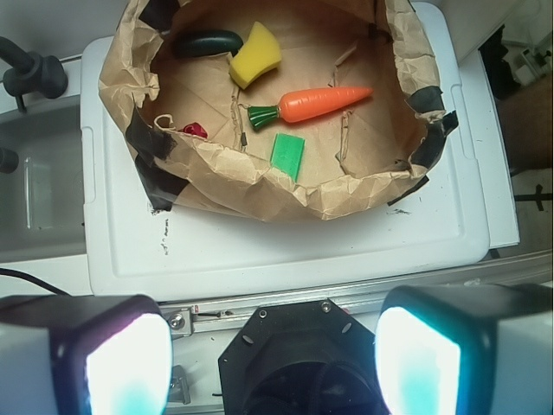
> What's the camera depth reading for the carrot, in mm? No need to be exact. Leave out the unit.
278
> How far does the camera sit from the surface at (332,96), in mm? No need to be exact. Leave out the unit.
277
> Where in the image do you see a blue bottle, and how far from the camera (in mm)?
No blue bottle visible.
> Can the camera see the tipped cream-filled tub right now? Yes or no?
No.
